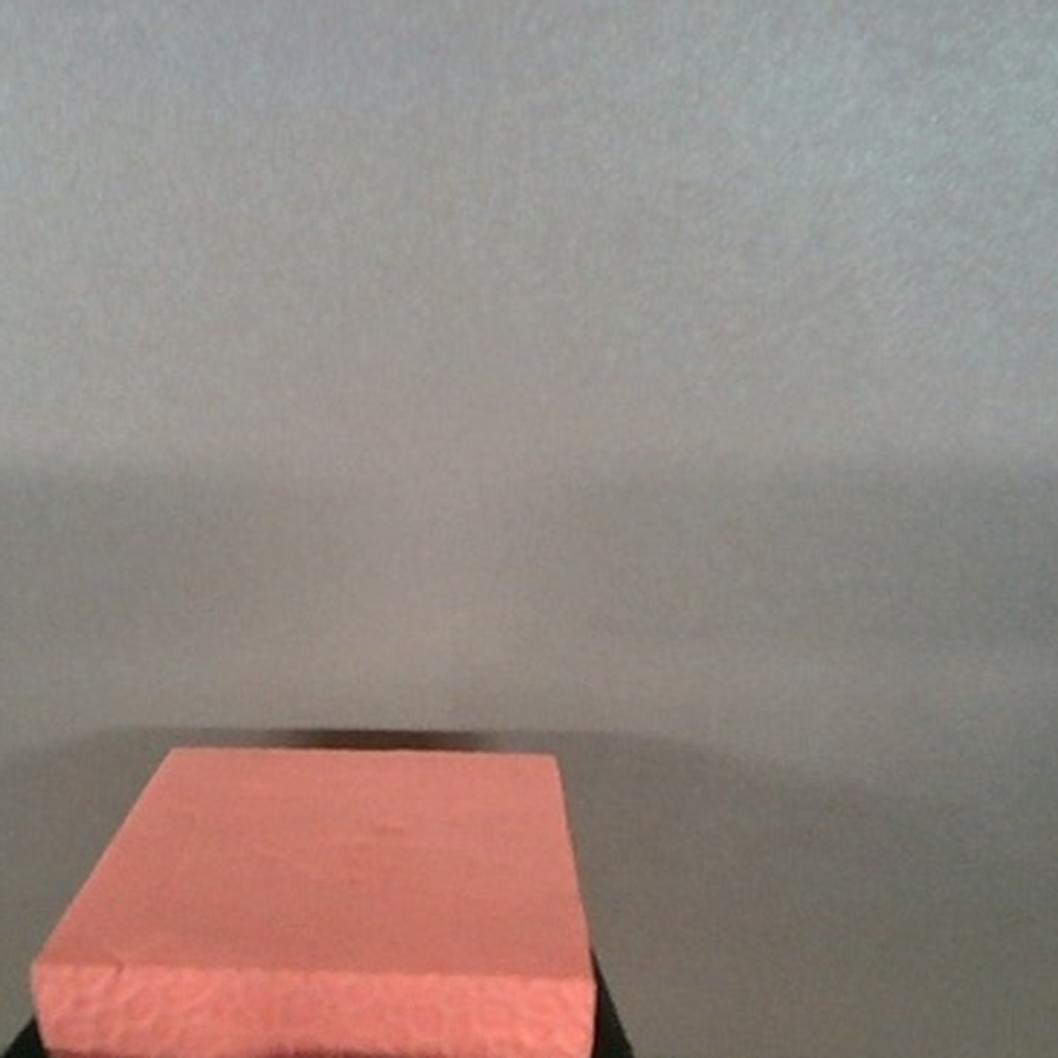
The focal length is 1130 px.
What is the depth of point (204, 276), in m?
0.18
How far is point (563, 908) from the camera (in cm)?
13.0
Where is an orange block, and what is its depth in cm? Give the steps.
Position in the image: (317, 989)
Opposite edges: (39, 1017), (592, 1017)
Apparent size = 592 - 39 = 553 px
Physical size ≈ 5.9 cm
Depth = focal length * physical size / apparent size = 1130 * 5.9 / 553 = 12.1 cm
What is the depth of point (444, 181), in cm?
17.5
